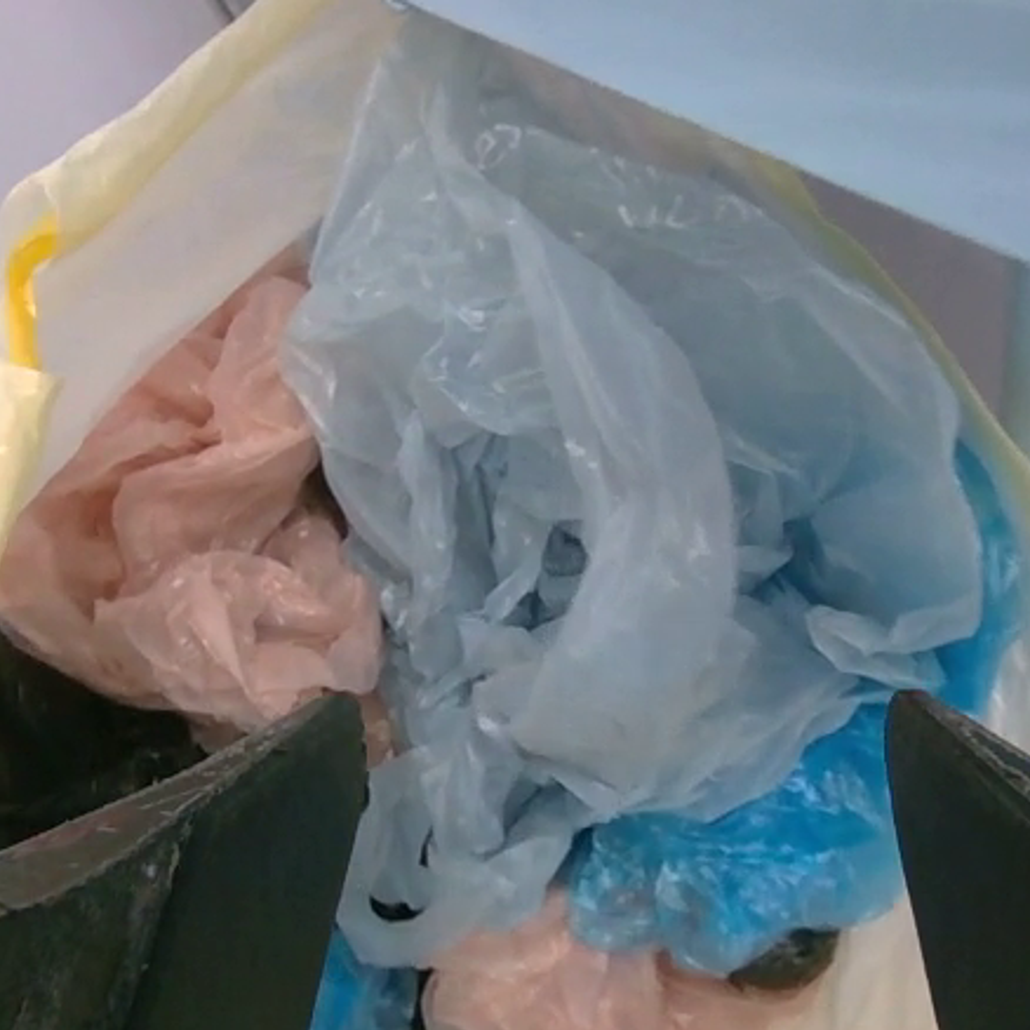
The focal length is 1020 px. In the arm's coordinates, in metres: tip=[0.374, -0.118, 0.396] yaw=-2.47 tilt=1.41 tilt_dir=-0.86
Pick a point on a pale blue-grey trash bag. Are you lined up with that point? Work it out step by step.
Pale blue-grey trash bag: pixel (631, 410)
Spot straight below the gripper: (771, 902)
Gap right in the image ≈ -0.008 m
Gap up in the image ≈ 0.082 m
Image right, in the arm's axes = (cos(yaw), sin(yaw)) = (cos(-2.47), sin(-2.47)) = (-0.783, -0.622)
Image up, in the arm's axes = (-sin(yaw), cos(yaw)) = (0.622, -0.783)
Move = gap right · image right + gap up · image up = -0.008 · (-0.783, -0.622) + 0.082 · (0.622, -0.783) = (0.057, -0.059) m
Goal = tip + move = (0.374, -0.118) + (0.057, -0.059) = (0.431, -0.177) m
Length of the move = √(0.057² + (-0.059)²) = 0.082 m
Lined up (within 0.02 m)? 0.082 ≥ 0.02, so no
